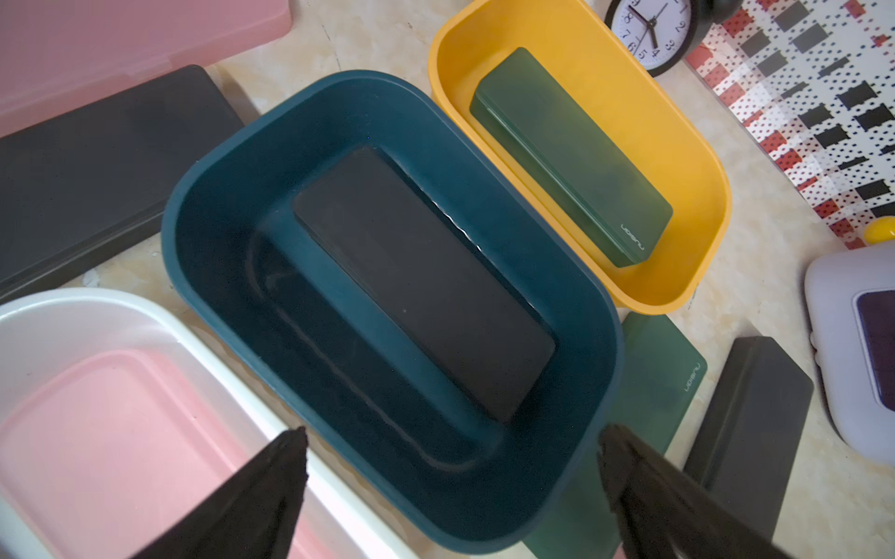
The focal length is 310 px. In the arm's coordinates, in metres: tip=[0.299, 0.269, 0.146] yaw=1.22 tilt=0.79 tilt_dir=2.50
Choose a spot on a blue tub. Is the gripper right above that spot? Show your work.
Blue tub: pixel (470, 474)
Spot straight below the gripper: (401, 409)
Error right in the picture ~ 0.049 m
Error up in the picture ~ -0.040 m
Picture right, in the arm's axes = (cos(yaw), sin(yaw)) = (cos(1.22), sin(1.22)) = (0.344, 0.939)
Picture up, in the arm's axes = (-sin(yaw), cos(yaw)) = (-0.939, 0.344)
Move = error right * picture right + error up * picture up = 0.049 * (0.344, 0.939) + (-0.040) * (-0.939, 0.344) = (0.054, 0.032) m
Target = tip + move = (0.299, 0.269) + (0.054, 0.032) = (0.353, 0.301) m
Distance to move = sqrt(0.054**2 + 0.032**2) = 0.063 m
Lined up (within 0.02 m)? 0.063 >= 0.02, so no
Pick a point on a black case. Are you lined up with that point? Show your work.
Black case: pixel (91, 169)
Spot straight below the gripper: (401, 409)
Error right in the picture ~ -0.183 m
Error up in the picture ~ 0.122 m
Picture right, in the arm's axes = (cos(yaw), sin(yaw)) = (cos(1.22), sin(1.22)) = (0.344, 0.939)
Picture up, in the arm's axes = (-sin(yaw), cos(yaw)) = (-0.939, 0.344)
Move = error right * picture right + error up * picture up = -0.183 * (0.344, 0.939) + 0.122 * (-0.939, 0.344) = (-0.178, -0.130) m
Target = tip + move = (0.299, 0.269) + (-0.178, -0.130) = (0.121, 0.139) m
Distance to move = sqrt((-0.178)**2 + (-0.130)**2) = 0.220 m
Lined up (within 0.02 m)? 0.220 >= 0.02, so no
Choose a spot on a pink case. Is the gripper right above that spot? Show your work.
Pink case: pixel (82, 49)
Spot straight below the gripper: (401, 409)
Error right in the picture ~ -0.217 m
Error up in the picture ~ 0.207 m
Picture right, in the arm's axes = (cos(yaw), sin(yaw)) = (cos(1.22), sin(1.22)) = (0.344, 0.939)
Picture up, in the arm's axes = (-sin(yaw), cos(yaw)) = (-0.939, 0.344)
Move = error right * picture right + error up * picture up = -0.217 * (0.344, 0.939) + 0.207 * (-0.939, 0.344) = (-0.269, -0.133) m
Target = tip + move = (0.299, 0.269) + (-0.269, -0.133) = (0.030, 0.136) m
Distance to move = sqrt((-0.269)**2 + (-0.133)**2) = 0.300 m
Lined up (within 0.02 m)? 0.300 >= 0.02, so no
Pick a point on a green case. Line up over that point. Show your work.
Green case: pixel (523, 107)
Spot straight below the gripper: (401, 409)
Error right in the picture ~ 0.087 m
Error up in the picture ~ 0.220 m
Picture right, in the arm's axes = (cos(yaw), sin(yaw)) = (cos(1.22), sin(1.22)) = (0.344, 0.939)
Picture up, in the arm's axes = (-sin(yaw), cos(yaw)) = (-0.939, 0.344)
Move = error right * picture right + error up * picture up = 0.087 * (0.344, 0.939) + 0.220 * (-0.939, 0.344) = (-0.177, 0.157) m
Target = tip + move = (0.299, 0.269) + (-0.177, 0.157) = (0.122, 0.426) m
Distance to move = sqrt((-0.177)**2 + 0.157**2) = 0.237 m
Lined up before the move (within 0.02 m)? 0.237 >= 0.02, so no
